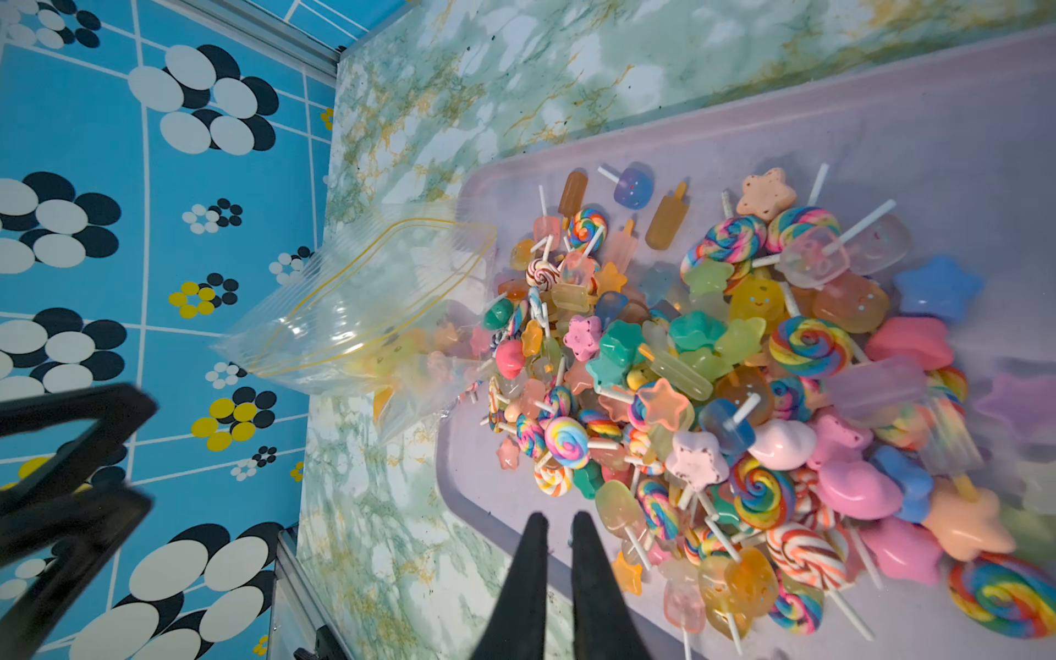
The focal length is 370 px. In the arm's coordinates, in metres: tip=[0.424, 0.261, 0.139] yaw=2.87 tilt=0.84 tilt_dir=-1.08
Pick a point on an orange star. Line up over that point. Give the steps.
Orange star: at (628, 573)
Where the gripper would land: (662, 468)
Error right in the picture ≈ -0.040 m
Error up in the picture ≈ -0.070 m
Picture right, in the arm's axes = (cos(yaw), sin(yaw)) = (cos(2.87), sin(2.87)) = (-0.963, 0.268)
Picture up, in the arm's axes = (-sin(yaw), cos(yaw)) = (-0.268, -0.963)
Move = error right × picture right + error up × picture up = -0.040 × (-0.963, 0.268) + (-0.070) × (-0.268, -0.963) = (0.057, 0.057) m
Goal = tip + move = (0.424, 0.261) + (0.057, 0.057) = (0.481, 0.318) m
Length of the move = √(0.057² + 0.057²) = 0.081 m
Lined up already (within 0.02 m)? 0.081 ≥ 0.02, so no
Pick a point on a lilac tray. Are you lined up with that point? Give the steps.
Lilac tray: at (933, 131)
Where the gripper would land: (662, 468)
Error right in the picture ≈ 0.096 m
Error up in the picture ≈ 0.128 m
Picture right, in the arm's axes = (cos(yaw), sin(yaw)) = (cos(2.87), sin(2.87)) = (-0.963, 0.268)
Picture up, in the arm's axes = (-sin(yaw), cos(yaw)) = (-0.268, -0.963)
Move = error right × picture right + error up × picture up = 0.096 × (-0.963, 0.268) + 0.128 × (-0.268, -0.963) = (-0.127, -0.098) m
Goal = tip + move = (0.424, 0.261) + (-0.127, -0.098) = (0.297, 0.163) m
Length of the move = √((-0.127)² + (-0.098)²) = 0.160 m
Lined up (within 0.02 m)? 0.160 ≥ 0.02, so no
